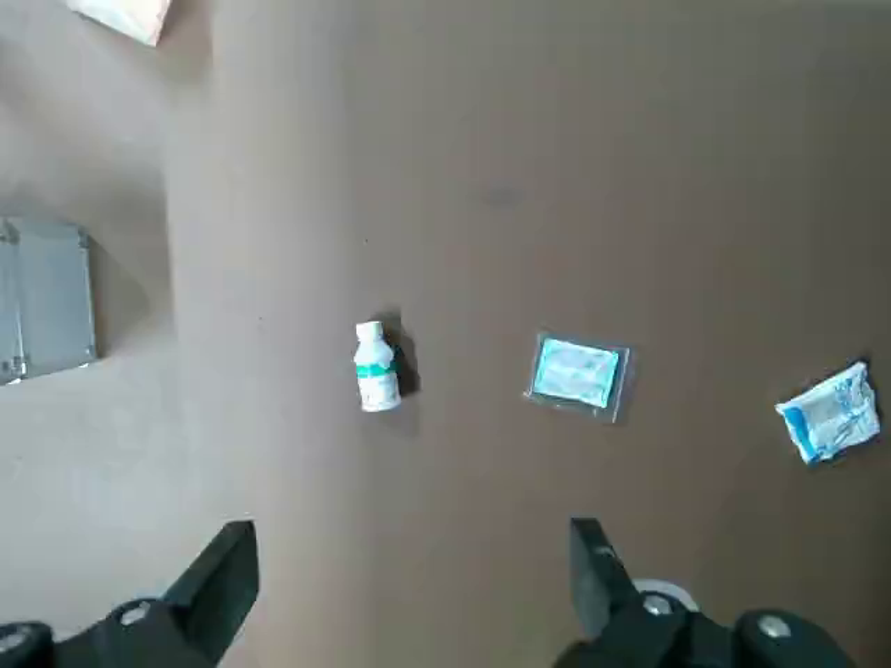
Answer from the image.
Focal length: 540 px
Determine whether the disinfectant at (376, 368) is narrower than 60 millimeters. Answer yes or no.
yes

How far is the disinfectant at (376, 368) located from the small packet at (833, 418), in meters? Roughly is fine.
0.55

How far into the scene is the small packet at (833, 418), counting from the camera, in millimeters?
639

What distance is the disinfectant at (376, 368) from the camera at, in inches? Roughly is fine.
24

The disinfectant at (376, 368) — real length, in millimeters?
100

